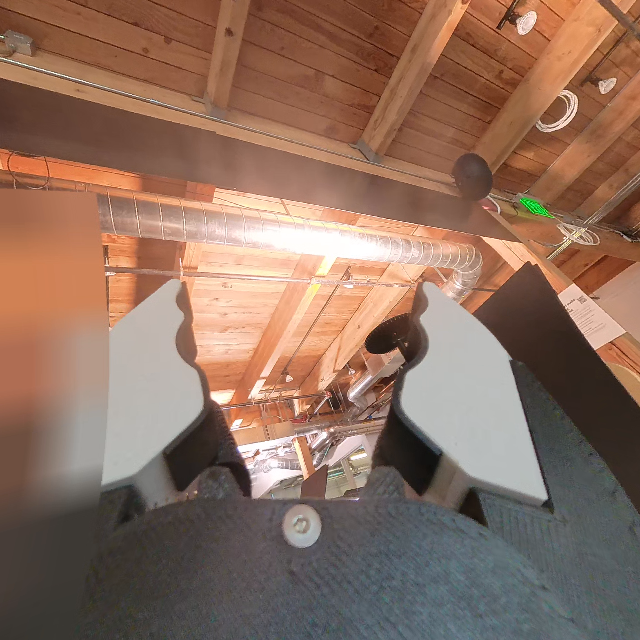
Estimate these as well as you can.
Prompt: What is the distance between the camera and the spot at (25, 100)?
A: 2.25 m
B: 1.25 m
C: 4.07 m
D: 7.36 m
Response: B: 1.25 m

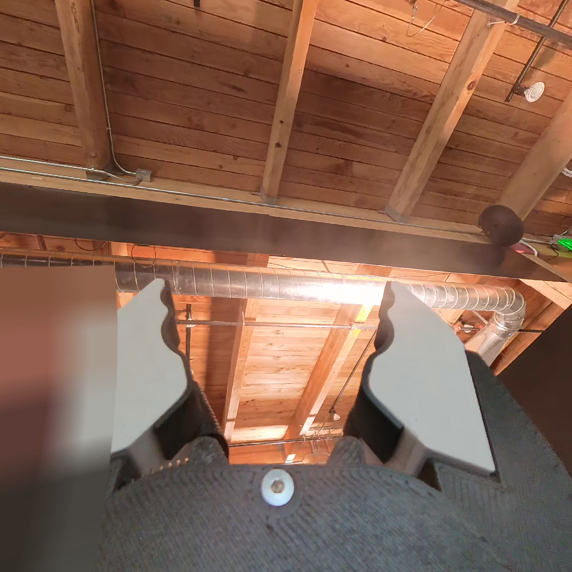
Prompt: What is the distance between the camera and the spot at (132, 392)?
A: 0.07 m
B: 0.04 m
Response: A: 0.07 m

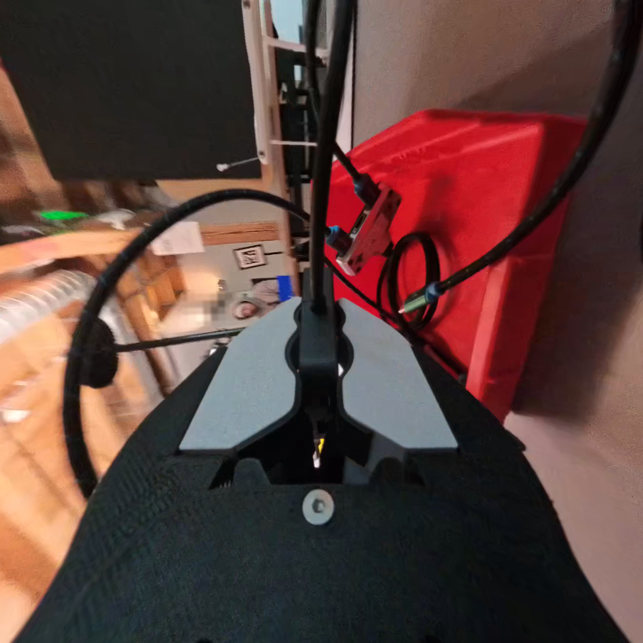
Prompt: What is the distance between the camera and the spot at (538, 9)?
A: 0.16 m
B: 0.28 m
C: 0.48 m
D: 0.10 m
Response: A: 0.16 m

